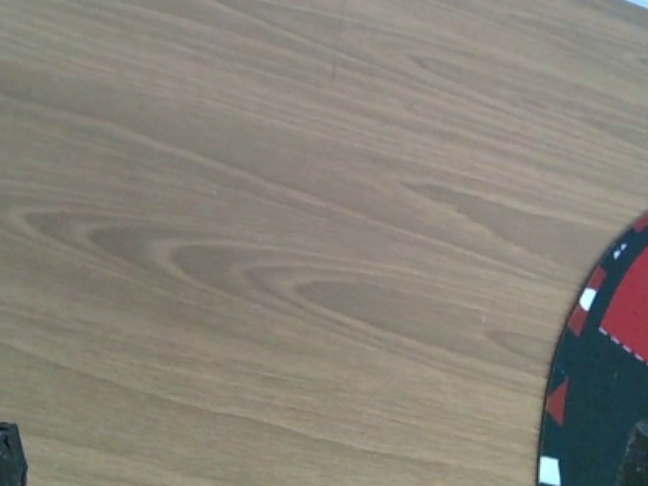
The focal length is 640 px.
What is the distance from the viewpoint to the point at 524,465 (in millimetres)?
289

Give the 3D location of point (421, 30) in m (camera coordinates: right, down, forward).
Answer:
(0.060, -0.131, 0.396)

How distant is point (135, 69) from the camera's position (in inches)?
12.78

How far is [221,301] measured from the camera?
28.4 cm

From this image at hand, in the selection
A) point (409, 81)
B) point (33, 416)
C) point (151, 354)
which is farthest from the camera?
point (409, 81)

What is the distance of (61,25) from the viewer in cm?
32.4

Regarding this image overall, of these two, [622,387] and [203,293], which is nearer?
[203,293]

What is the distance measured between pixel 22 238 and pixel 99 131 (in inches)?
2.53

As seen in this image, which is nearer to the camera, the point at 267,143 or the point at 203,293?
the point at 203,293

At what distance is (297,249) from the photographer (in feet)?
1.001

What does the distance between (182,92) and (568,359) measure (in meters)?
0.235

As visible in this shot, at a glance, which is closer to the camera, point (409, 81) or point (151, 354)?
point (151, 354)

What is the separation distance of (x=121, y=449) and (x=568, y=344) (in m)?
0.216

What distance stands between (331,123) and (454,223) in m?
0.084

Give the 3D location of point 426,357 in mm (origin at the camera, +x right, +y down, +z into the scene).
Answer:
(47, 53, 299)

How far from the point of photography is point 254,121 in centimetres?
33.1

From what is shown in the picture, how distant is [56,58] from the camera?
315 mm

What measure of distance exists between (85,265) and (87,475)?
86mm

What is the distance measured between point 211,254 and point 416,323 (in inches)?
3.98

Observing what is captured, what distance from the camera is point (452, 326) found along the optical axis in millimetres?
310

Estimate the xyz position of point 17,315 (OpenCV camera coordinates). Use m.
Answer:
(-0.124, 0.029, 0.257)

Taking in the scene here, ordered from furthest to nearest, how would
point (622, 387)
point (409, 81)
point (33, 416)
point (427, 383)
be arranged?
point (409, 81), point (622, 387), point (427, 383), point (33, 416)

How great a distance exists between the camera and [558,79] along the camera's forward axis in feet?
1.345
